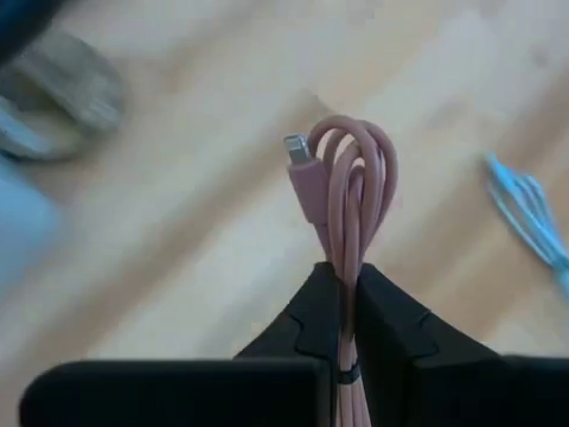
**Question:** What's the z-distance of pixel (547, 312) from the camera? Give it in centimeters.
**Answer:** 24 cm

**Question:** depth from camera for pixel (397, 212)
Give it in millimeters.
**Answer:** 260 mm

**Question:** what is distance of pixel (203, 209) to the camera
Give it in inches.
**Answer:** 11 in

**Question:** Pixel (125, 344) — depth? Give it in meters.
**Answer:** 0.25 m

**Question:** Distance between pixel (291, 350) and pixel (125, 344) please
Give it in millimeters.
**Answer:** 221 mm

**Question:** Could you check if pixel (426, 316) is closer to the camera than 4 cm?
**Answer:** No

